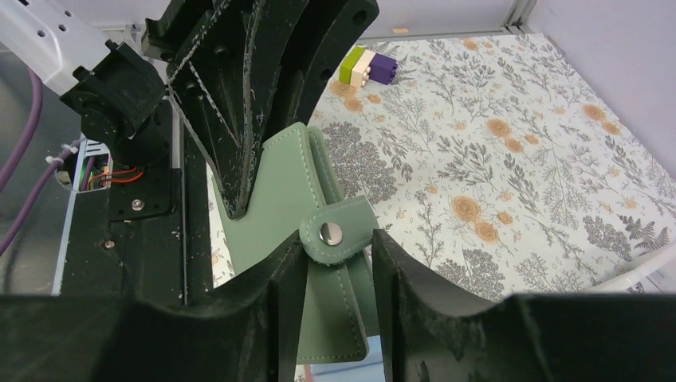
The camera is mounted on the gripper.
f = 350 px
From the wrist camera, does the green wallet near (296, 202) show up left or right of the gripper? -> I'd say left.
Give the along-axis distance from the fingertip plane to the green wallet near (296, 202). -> Close to 12 millimetres.
